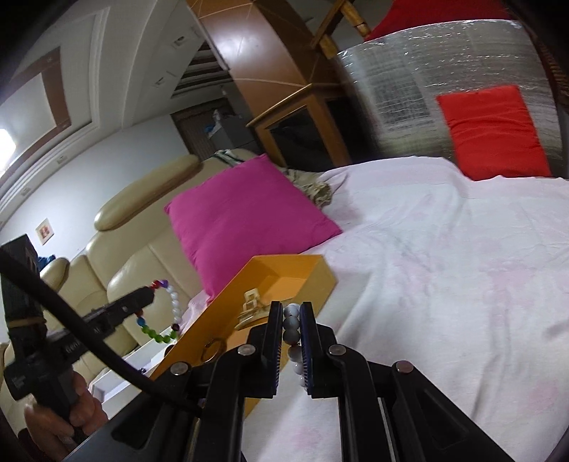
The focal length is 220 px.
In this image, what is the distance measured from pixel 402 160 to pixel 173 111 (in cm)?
465.2

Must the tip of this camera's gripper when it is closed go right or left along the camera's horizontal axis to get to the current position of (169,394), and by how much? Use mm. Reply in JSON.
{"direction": "left", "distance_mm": 39}

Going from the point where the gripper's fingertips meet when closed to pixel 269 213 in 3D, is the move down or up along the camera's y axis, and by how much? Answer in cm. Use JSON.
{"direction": "up", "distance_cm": 12.8}

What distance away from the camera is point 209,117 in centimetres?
388.1

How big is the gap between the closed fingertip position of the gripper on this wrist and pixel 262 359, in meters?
0.054

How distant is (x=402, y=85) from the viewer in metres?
0.616

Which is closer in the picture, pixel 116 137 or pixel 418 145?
pixel 418 145

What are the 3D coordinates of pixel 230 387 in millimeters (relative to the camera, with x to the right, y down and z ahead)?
(-18, 43, 58)

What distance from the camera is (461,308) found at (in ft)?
0.673

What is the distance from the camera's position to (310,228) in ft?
1.745

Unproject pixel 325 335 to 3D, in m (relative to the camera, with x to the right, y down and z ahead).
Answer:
(0.017, 0.038, 0.091)

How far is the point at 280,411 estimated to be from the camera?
0.215m

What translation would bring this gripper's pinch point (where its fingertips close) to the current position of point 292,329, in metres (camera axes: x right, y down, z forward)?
(0.001, 0.008, -0.012)

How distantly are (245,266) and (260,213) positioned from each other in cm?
14.1

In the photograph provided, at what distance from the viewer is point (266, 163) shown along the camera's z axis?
2.099 ft

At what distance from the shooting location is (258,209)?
526 mm

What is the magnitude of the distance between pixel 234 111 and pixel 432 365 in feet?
18.018

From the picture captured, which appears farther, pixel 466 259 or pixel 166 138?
pixel 166 138

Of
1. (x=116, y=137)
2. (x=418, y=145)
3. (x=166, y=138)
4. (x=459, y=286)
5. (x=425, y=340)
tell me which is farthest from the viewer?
(x=166, y=138)

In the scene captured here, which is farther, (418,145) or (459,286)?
(418,145)

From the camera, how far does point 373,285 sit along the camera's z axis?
316 mm

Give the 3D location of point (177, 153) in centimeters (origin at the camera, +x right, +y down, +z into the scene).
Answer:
(-213.3, -187.3, 352.0)

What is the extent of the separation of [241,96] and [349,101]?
4.818 m

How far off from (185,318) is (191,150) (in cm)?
420.1

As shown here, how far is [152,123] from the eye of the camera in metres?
3.101

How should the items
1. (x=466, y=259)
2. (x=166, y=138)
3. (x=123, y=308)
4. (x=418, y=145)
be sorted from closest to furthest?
1. (x=123, y=308)
2. (x=466, y=259)
3. (x=418, y=145)
4. (x=166, y=138)

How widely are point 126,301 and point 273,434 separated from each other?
0.218 m
